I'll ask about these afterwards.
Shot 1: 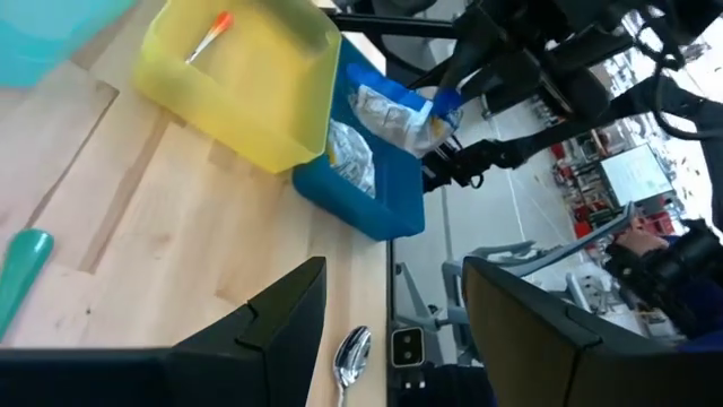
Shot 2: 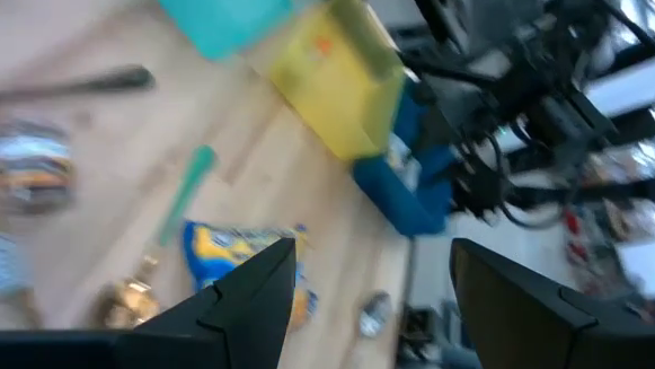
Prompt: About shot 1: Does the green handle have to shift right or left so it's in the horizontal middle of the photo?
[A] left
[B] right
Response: B

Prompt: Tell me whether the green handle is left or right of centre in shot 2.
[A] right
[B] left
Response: B

